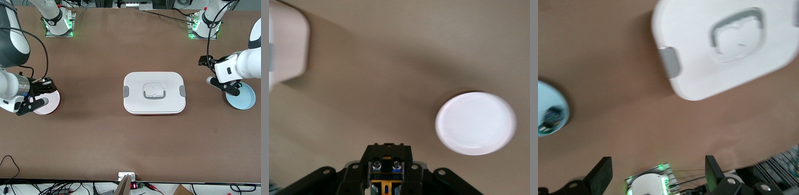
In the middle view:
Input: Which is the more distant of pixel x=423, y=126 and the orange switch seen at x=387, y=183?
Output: Pixel x=423, y=126 lies farther out.
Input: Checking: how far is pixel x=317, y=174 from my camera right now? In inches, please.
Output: 4.2 inches or so.
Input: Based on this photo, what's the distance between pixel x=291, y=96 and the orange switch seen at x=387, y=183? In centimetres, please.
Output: Just about 57.0 centimetres.
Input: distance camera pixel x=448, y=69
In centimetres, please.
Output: That's 39.0 centimetres.
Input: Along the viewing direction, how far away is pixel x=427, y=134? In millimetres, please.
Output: Depth: 463 millimetres.
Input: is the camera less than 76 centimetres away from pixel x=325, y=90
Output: Yes.
